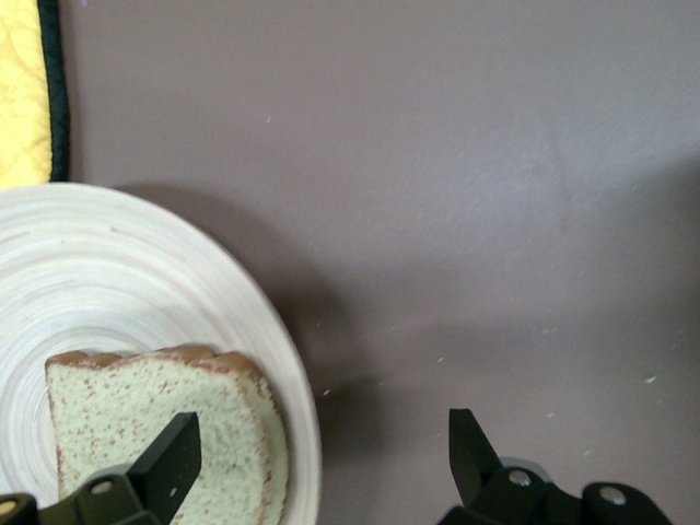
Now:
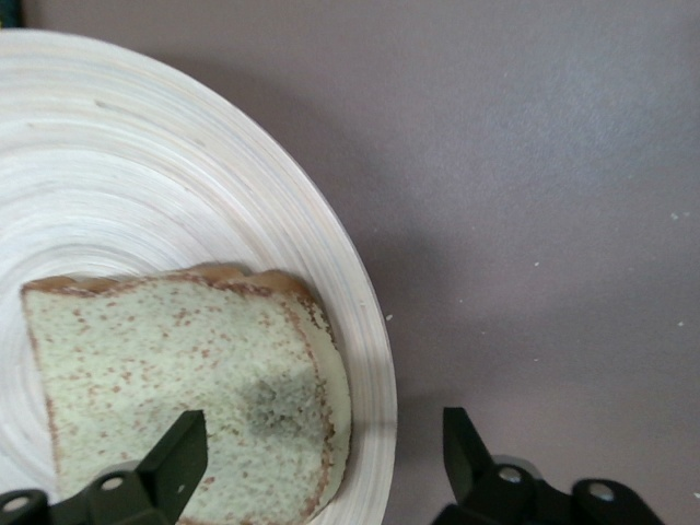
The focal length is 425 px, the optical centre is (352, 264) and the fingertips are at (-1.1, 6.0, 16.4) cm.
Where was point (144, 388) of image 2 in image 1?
[134, 442]
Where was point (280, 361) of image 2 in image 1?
[233, 422]
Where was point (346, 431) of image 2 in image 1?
[282, 478]
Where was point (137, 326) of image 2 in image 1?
[131, 393]
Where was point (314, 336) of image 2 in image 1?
[258, 404]
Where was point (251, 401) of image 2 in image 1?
[212, 453]
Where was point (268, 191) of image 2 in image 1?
[230, 296]
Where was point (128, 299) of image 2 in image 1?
[126, 372]
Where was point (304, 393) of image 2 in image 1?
[249, 447]
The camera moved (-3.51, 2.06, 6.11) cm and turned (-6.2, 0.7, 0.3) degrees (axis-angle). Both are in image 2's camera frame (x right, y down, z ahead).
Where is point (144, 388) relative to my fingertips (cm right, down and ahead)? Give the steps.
Match in image 1: (134, 442)
Lens distortion: small
Corrected for the turn = (134, 442) rotated by (6.2, -0.7, -0.3) degrees = (137, 392)
Parallax in x = 137 - 144 = -7 px, too small to triangulate
Depth ≈ 17.9 cm
Right of the camera = (x - centre x) · depth / focal length = (144 - 352) · 17.9 / 425 = -8.8 cm
Down from the camera = (y - centre y) · depth / focal length = (388 - 264) · 17.9 / 425 = 5.2 cm
Offset = (right, down, depth) - fingertips = (-8.8, 5.2, 17.9) - (-1.1, 6.0, 16.4) = (-7.7, -0.8, 1.5) cm
Would the fingertips close on that exact spot? no
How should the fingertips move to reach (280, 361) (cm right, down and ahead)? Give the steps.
Match in image 1: (233, 422)
Lens distortion: small
Corrected for the turn = (233, 422) rotated by (6.2, -0.7, -0.3) degrees = (232, 373)
Parallax in x = 232 - 280 = -48 px
Pixels from centre = 232 - 352 = -120 px
Depth = (focal length · move right - pixels from centre · move ahead) / parallax = (425 · (-3.51) - (-120) · 6.11) / (-48) = (-1491.75 - (-733.2)) / (-48) = -758.55 / (-48) = 15.8 cm
Right of the camera = (x - centre x) · depth / focal length = (280 - 352) · 15.8 / 425 = -2.7 cm
Down from the camera = (y - centre y) · depth / focal length = (361 - 264) · 15.8 / 425 = 3.6 cm
Offset = (right, down, depth) - fingertips = (-2.7, 3.6, 15.8) - (-1.1, 6.0, 16.4) = (-1.6, -2.4, -0.6) cm
Would the fingertips close on that exact spot? no
